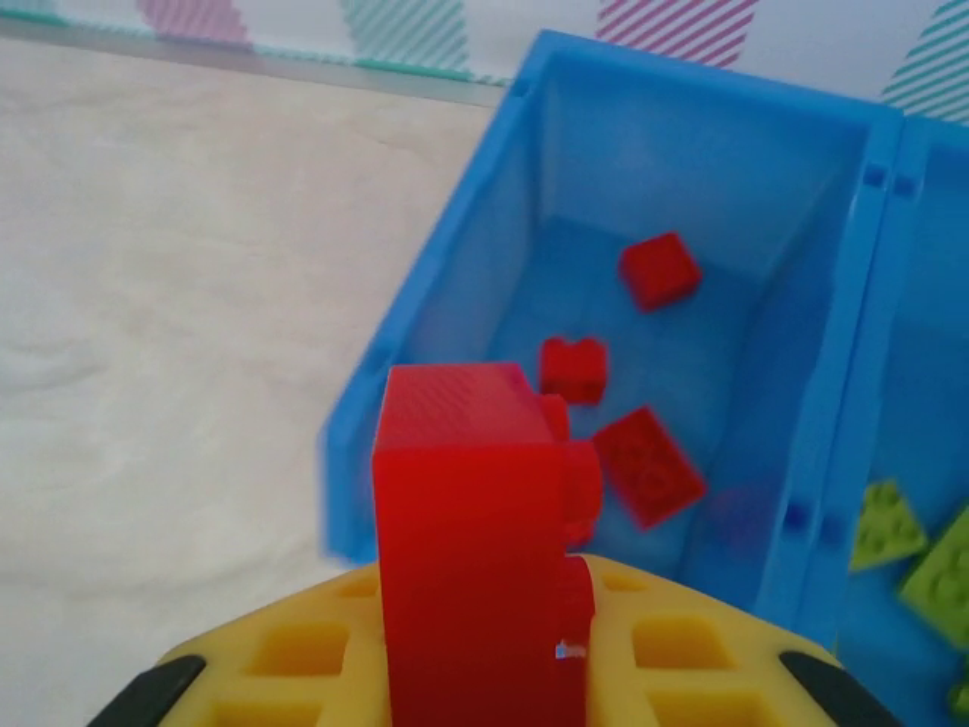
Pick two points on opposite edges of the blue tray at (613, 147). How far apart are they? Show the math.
Actual size ≈ 15.2 cm
Edge pixels: (402, 289), (850, 356)
Size in the image = √((850 - 402)² + (356 - 289)²) = 453 px
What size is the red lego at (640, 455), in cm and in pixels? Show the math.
Actual size ≈ 4.8 cm
Edge pixels: (616, 421), (678, 511)
Size in the image = √((678 - 616)² + (511 - 421)²) = 109 px
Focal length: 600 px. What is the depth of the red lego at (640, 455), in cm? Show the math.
Distance = focal length × actual size / size in the image = 600 × 4.8 / 109 = 26.4 cm
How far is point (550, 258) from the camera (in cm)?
34.3
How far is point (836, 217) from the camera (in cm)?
22.8
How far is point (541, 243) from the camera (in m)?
0.346
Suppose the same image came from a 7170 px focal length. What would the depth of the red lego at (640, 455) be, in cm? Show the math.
Distance = focal length × actual size / size in the image = 7170 × 4.8 / 109 = 315.7 cm
